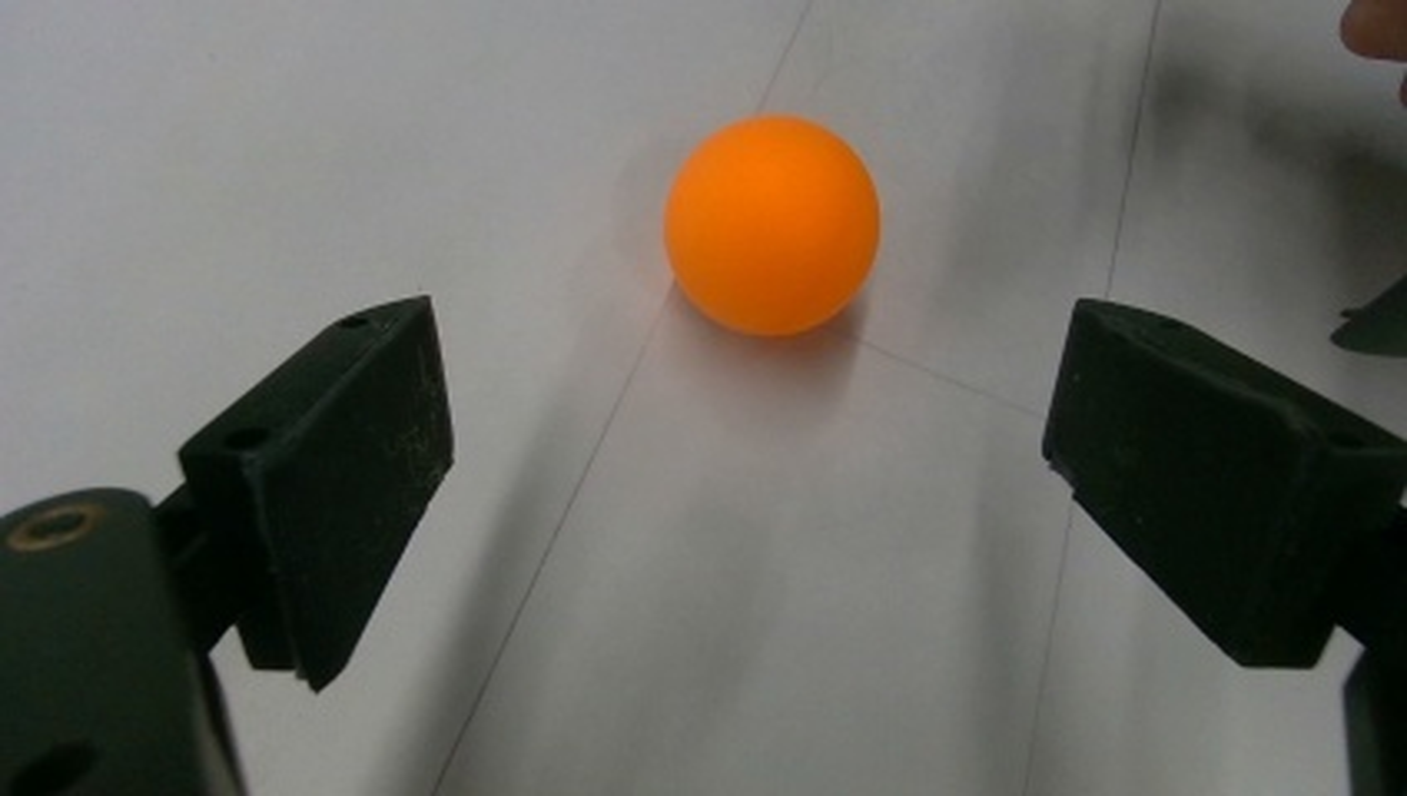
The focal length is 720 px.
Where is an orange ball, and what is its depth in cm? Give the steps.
Pixel: (774, 197)
Edge pixels: (771, 117), (771, 333)
Apparent size = 333 - 117 = 216 px
Real size: about 3.8 cm
Depth = focal length * real size / apparent size = 720 * 3.8 / 216 = 12.7 cm
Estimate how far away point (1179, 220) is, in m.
0.181
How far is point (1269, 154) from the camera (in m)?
0.195
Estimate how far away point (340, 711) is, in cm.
11.4
